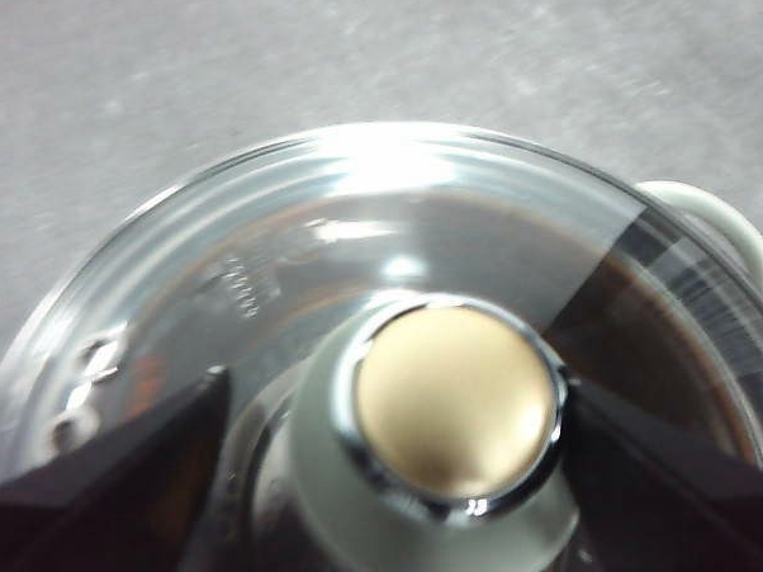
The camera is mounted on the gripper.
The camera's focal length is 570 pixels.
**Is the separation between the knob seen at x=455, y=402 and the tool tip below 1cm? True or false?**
false

